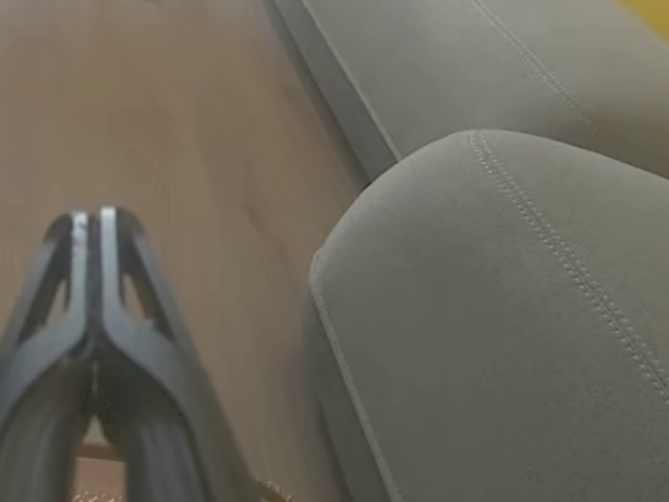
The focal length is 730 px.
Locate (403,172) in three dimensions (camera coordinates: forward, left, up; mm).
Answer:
(726, -62, 76)

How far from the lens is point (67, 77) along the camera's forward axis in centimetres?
99.8

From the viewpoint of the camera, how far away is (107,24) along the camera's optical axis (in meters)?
1.18

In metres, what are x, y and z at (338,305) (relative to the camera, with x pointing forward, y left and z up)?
(0.748, 0.000, -0.051)

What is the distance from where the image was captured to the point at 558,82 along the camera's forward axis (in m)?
0.98

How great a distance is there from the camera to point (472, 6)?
110.5cm

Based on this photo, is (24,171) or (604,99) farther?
(604,99)

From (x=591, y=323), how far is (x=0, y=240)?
542 mm

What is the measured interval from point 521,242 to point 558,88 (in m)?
0.41

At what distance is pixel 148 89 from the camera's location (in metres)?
1.10

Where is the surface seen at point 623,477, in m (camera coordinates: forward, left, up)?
(0.530, -0.168, -0.134)

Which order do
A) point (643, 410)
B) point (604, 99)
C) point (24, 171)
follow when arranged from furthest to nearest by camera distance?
point (604, 99) > point (24, 171) > point (643, 410)

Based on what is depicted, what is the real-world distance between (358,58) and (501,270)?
2.353ft

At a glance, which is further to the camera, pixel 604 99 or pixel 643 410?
pixel 604 99

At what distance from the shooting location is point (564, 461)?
0.55 m

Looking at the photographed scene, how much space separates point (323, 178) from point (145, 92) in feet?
1.04

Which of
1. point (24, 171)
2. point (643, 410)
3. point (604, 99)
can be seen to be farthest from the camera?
point (604, 99)

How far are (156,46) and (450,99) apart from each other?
500mm

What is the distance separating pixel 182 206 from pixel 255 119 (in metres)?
0.32

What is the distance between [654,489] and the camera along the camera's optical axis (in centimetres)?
52.1

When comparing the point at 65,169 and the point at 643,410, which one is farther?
the point at 65,169

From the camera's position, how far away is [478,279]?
634 millimetres

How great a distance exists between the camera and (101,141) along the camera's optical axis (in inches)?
37.16
